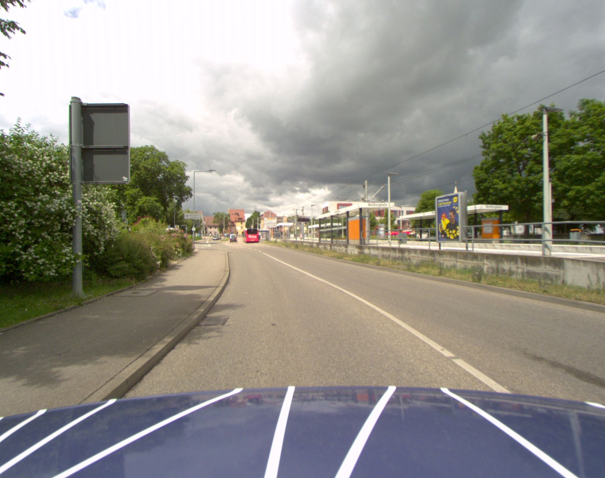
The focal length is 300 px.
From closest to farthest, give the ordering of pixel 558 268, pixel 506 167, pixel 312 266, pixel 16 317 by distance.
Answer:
1. pixel 16 317
2. pixel 558 268
3. pixel 312 266
4. pixel 506 167

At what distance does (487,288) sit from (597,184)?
21.9 m

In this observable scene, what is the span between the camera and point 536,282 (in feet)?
27.0

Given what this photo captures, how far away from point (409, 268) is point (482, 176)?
2409cm

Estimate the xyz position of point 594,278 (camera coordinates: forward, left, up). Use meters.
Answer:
(6.95, -6.54, -0.89)

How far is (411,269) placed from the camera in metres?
11.8

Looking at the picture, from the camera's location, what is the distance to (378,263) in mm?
15019

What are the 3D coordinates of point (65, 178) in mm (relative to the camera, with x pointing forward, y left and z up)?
(7246, 5956, 1510)

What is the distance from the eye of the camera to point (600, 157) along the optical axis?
2203cm

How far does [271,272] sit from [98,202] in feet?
24.5

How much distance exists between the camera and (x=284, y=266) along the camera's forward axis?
52.8ft

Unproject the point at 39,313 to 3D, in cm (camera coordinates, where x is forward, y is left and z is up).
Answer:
(579, 529, -149)

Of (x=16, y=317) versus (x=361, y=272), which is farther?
(x=361, y=272)

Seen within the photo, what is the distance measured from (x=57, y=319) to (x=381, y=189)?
30.2 metres

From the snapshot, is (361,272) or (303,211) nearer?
(361,272)

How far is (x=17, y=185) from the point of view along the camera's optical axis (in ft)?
21.9

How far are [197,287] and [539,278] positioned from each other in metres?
9.72

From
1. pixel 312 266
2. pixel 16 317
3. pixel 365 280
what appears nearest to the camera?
pixel 16 317

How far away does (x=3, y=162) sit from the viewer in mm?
6149

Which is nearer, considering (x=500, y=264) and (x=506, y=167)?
(x=500, y=264)

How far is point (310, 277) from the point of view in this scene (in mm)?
11843

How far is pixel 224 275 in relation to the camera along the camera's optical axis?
40.8 feet

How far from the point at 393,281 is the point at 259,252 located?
18779 millimetres
